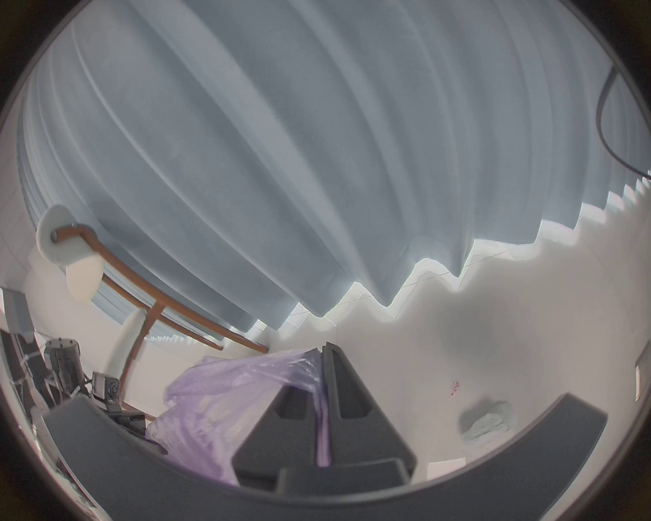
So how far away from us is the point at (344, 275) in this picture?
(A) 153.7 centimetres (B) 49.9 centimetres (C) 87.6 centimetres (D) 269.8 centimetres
(B) 49.9 centimetres
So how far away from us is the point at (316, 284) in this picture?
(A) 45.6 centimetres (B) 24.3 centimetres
(A) 45.6 centimetres
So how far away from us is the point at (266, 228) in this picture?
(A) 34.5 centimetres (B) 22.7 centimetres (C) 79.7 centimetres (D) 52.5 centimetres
(A) 34.5 centimetres
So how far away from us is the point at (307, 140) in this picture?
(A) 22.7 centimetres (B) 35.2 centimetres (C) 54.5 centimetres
(A) 22.7 centimetres
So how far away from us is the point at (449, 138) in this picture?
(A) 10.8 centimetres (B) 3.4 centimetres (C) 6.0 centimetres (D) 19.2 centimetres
(D) 19.2 centimetres
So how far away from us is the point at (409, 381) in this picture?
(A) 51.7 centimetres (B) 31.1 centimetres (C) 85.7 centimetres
(B) 31.1 centimetres
